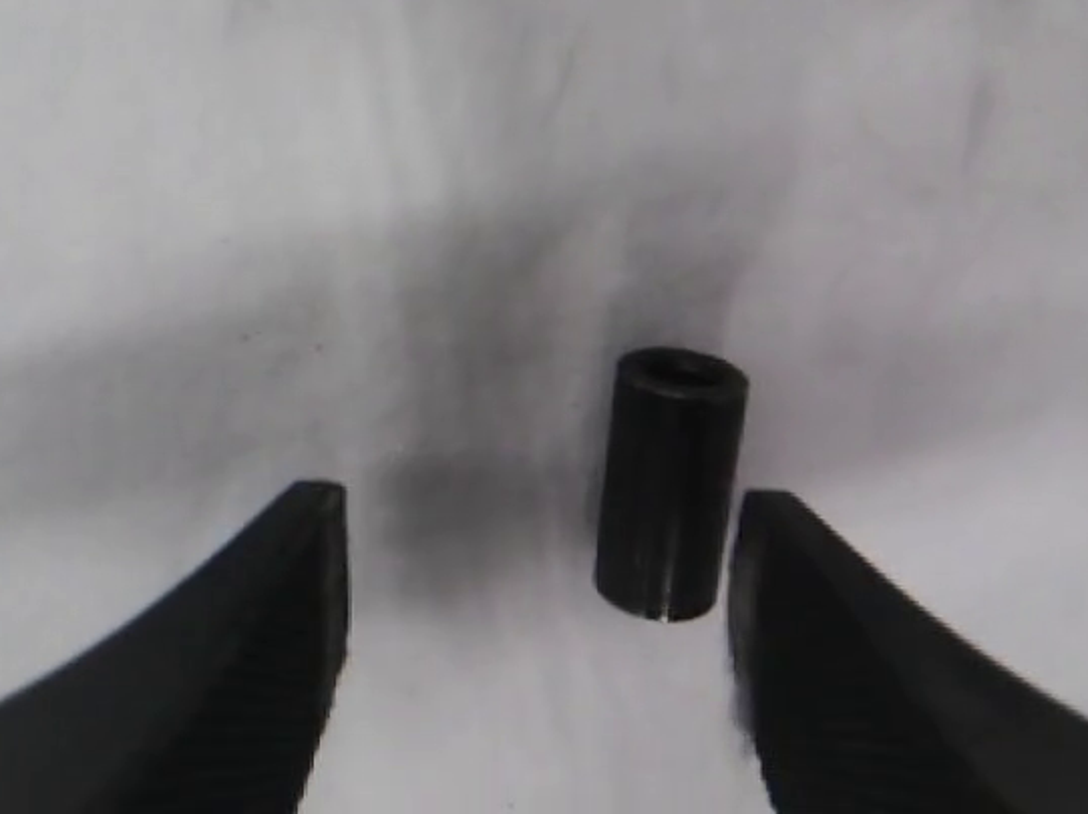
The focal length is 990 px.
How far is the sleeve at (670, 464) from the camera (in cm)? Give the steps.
Actual span ~ 3.6 cm
Edge pixels: (651, 620), (685, 350)
Apparent span = sqrt((685 - 651)**2 + (620 - 350)**2) = 272 px
Depth = focal length * actual span / apparent span = 990 * 3.6 / 272 = 13.1 cm
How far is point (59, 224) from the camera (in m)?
0.115
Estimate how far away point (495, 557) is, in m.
0.143
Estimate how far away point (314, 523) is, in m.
0.101
